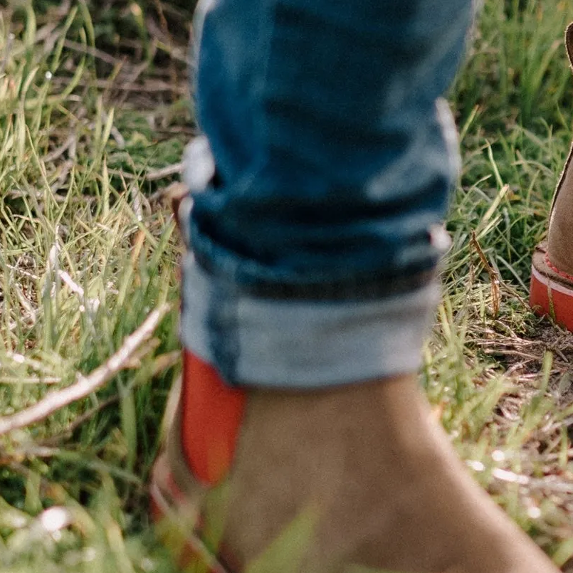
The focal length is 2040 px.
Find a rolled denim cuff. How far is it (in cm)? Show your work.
Position in the image: (301, 334)
Edge pixels: (179, 327), (426, 337)
Apparent span = √((426 - 179)² + (337 - 327)²) = 247 px
True span ≈ 11.8 cm
Distance from the camera = focal length · true span / apparent span = 2040 · 11.8 / 247 = 97.5 cm
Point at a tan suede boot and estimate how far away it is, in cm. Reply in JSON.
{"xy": [407, 565], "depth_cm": 97.4}
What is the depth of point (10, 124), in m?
1.405
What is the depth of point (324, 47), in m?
0.913
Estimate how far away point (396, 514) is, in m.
0.978
